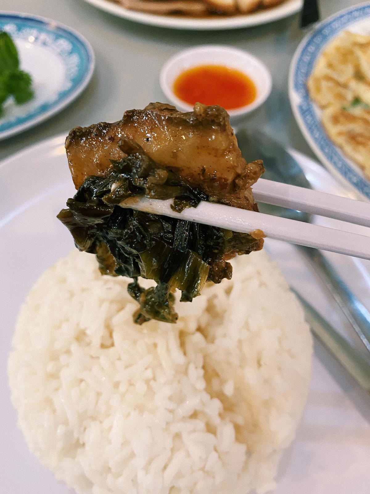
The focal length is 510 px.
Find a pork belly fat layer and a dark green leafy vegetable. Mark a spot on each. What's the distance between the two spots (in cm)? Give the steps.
Pork belly fat layer: at (172, 150), depth ≈ 14.2 cm
Dark green leafy vegetable: at (151, 234), depth ≈ 15.1 cm
Difference in the image plane ≈ 2.4 cm
Depth difference = 15.1 - 14.2 = 0.9 cm
Straight-line distance = sqrt(difference in the image plane^2 + depth difference^2) = sqrt(2.4^2 + 0.9^2) = 2.6 cm
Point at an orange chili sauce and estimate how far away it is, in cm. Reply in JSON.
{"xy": [215, 87], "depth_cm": 36.2}
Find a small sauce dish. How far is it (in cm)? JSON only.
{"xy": [214, 75], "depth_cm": 37.2}
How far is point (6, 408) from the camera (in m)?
0.216
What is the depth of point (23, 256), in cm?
26.3
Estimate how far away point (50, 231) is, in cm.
27.4
